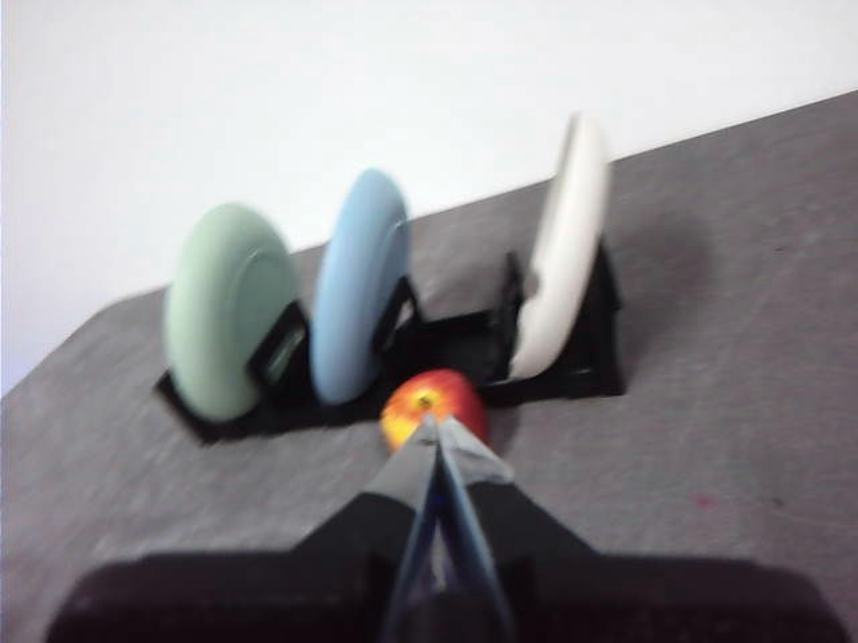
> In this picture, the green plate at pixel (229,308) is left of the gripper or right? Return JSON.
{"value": "left"}
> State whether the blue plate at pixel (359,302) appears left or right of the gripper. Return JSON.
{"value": "left"}
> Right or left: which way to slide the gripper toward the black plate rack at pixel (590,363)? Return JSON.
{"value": "right"}
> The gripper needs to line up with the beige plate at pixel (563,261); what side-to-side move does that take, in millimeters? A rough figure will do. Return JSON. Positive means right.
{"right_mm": 72}
